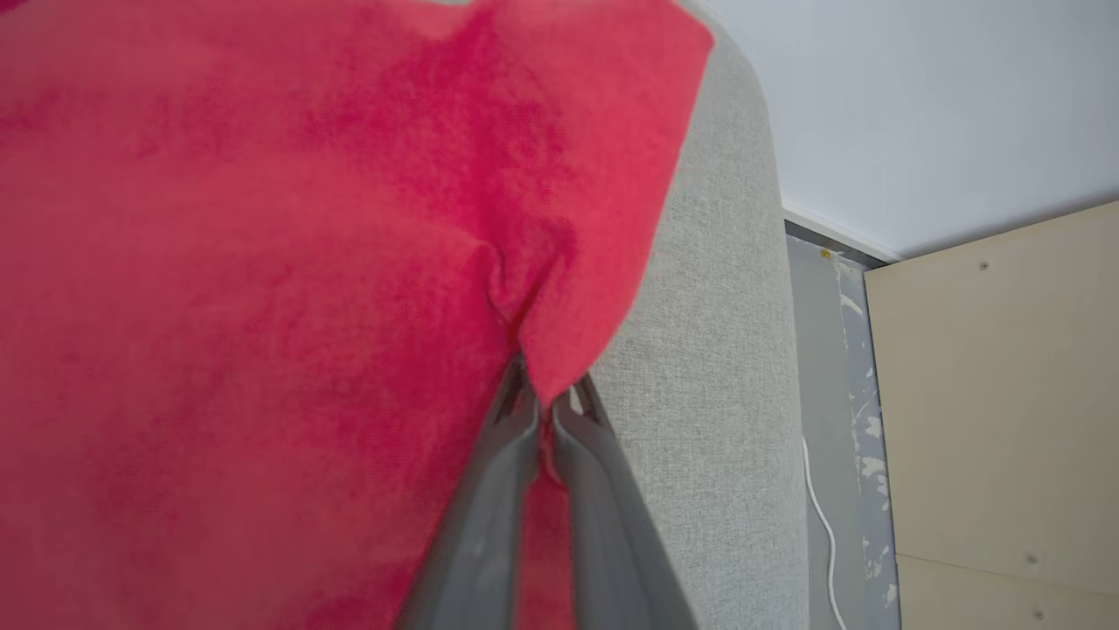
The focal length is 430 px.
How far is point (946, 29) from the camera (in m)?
0.40
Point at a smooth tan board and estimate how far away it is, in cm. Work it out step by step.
Location: (997, 333)
Edges: (992, 237), (992, 571)
Size in pixels = 571 - 237 = 334 px
Actual size ≈ 58.1 cm
Distance from the camera = focal length * actual size / size in pixels = 430 * 58.1 / 334 = 74.8 cm
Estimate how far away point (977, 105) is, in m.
0.48
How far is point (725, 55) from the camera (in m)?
0.28
